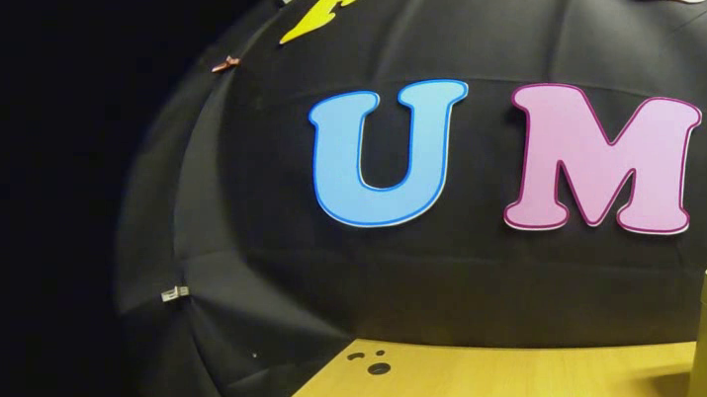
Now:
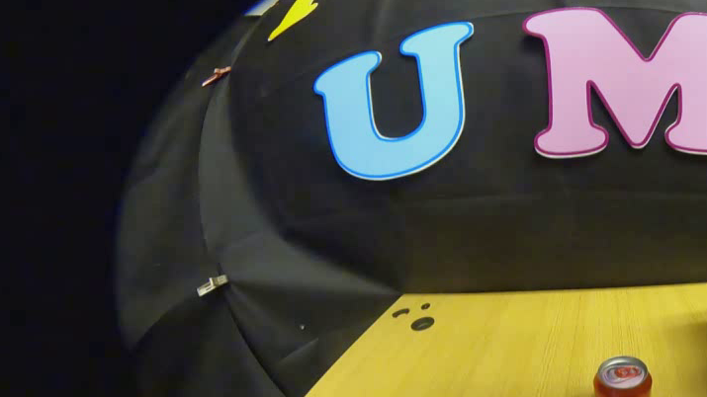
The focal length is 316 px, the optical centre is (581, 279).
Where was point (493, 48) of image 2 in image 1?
[482, 113]
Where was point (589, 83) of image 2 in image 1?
[559, 162]
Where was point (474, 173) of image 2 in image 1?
[444, 233]
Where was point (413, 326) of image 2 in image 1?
[370, 370]
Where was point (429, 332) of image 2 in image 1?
[386, 376]
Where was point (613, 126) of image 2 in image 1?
[574, 205]
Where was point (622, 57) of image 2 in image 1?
[591, 140]
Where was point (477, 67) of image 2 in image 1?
[464, 129]
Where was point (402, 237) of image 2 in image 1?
[367, 283]
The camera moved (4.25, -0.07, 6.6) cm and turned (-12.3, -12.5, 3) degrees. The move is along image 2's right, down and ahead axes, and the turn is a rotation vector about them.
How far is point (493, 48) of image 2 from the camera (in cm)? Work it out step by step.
Same point in image 1: (482, 113)
Lens distortion: too large to triangulate
Depth by eye ≈ 36.0 cm
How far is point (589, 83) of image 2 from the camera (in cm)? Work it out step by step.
Same point in image 1: (559, 162)
Lens distortion: too large to triangulate
Depth by eye ≈ 39.9 cm
